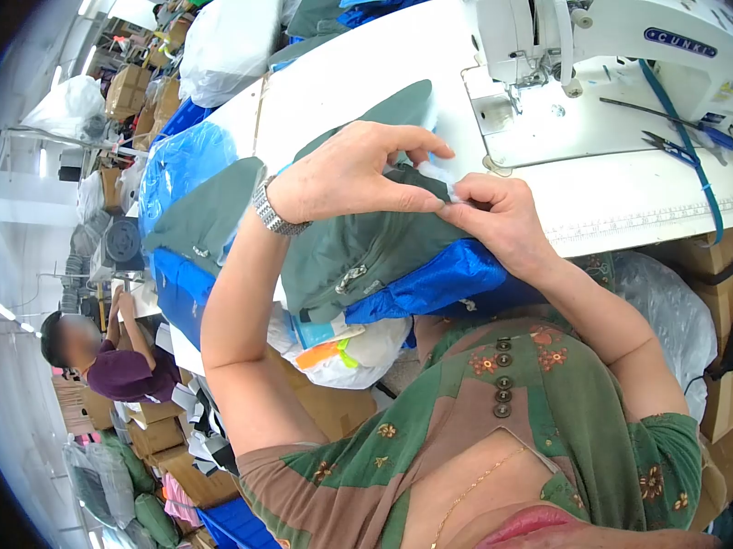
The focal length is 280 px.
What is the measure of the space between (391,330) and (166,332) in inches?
32.38

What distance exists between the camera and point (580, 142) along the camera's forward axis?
0.820ft

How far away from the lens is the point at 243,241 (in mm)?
195

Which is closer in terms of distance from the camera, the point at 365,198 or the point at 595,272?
the point at 365,198

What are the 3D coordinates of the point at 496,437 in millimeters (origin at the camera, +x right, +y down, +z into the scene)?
(100, 129, 178)

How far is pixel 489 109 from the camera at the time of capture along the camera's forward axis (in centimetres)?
30.7

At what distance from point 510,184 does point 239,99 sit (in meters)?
0.66

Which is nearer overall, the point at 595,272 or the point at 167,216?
the point at 595,272

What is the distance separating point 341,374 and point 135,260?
740mm

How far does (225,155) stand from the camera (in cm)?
53.0

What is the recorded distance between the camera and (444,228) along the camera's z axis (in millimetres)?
240

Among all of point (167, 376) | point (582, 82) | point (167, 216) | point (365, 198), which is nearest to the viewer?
point (365, 198)

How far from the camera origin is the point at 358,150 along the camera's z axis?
170 millimetres

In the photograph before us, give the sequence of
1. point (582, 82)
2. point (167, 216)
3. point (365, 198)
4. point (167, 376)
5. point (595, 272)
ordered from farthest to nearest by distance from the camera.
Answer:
1. point (167, 376)
2. point (167, 216)
3. point (595, 272)
4. point (582, 82)
5. point (365, 198)

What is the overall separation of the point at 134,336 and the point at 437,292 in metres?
1.14

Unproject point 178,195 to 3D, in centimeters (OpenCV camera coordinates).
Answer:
(-49.8, -20.2, 60.1)

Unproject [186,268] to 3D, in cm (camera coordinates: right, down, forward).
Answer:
(-39.8, -1.2, 53.4)

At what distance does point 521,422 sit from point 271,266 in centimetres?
24.3

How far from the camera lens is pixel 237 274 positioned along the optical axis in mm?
208

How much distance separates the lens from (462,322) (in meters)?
0.46

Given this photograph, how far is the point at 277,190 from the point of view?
179 mm

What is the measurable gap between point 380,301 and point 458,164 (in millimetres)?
209

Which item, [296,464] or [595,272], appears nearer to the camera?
[296,464]
